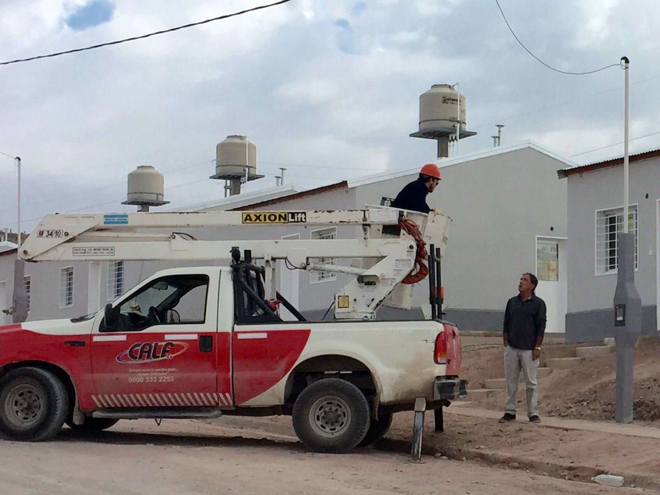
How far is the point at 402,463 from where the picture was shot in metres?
10.1

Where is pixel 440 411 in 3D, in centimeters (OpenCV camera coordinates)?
(133, 198, 1194)

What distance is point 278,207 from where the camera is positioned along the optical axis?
26.1m

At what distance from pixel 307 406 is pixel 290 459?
2.46 feet

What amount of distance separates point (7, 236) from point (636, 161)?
42249mm

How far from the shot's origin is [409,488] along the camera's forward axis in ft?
27.7

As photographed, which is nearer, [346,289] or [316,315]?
[346,289]

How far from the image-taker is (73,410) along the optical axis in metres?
11.3

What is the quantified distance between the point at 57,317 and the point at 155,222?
81.1 ft

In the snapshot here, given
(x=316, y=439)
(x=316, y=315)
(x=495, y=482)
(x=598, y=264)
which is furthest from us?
(x=316, y=315)

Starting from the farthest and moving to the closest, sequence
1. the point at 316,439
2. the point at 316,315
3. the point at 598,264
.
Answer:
the point at 316,315 > the point at 598,264 > the point at 316,439

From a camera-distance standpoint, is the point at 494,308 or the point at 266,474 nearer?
the point at 266,474

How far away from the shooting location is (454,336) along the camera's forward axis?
11.2m

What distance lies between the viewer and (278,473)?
9047mm

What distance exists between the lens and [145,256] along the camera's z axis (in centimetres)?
1191

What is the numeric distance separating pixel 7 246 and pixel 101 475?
112ft

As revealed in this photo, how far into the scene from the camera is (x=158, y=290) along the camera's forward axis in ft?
37.1

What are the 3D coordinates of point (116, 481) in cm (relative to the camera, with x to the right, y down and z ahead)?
(-181, 199, 840)

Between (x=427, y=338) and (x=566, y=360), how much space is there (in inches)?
262

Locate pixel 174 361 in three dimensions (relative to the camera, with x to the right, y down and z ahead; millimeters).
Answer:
(-1708, 1251, 10883)

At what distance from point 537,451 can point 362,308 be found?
2499mm

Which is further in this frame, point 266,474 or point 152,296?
point 152,296

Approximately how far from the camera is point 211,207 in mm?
30469
